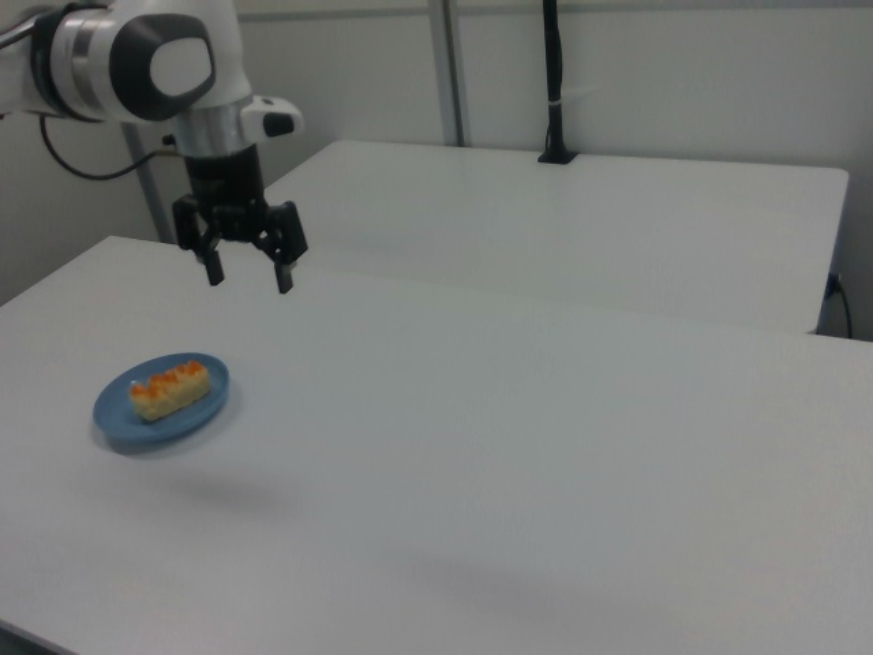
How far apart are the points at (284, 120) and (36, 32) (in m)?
0.235
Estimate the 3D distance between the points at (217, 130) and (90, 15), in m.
0.148
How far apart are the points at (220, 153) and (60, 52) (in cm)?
17.4
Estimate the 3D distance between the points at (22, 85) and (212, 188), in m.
0.193
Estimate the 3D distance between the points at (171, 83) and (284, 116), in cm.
14.5
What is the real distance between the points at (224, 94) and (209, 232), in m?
0.166
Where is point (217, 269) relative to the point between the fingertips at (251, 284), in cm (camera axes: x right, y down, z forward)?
-4.1, -1.8, 0.8
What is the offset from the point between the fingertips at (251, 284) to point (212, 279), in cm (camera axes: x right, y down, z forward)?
-4.6, -0.6, 0.2
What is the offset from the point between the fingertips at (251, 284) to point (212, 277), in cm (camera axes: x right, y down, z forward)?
-4.6, -0.8, 0.2
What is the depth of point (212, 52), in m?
0.770
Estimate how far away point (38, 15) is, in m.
0.750
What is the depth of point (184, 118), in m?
0.808
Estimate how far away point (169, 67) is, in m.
0.720
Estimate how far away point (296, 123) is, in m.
0.858
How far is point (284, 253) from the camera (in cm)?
90.0
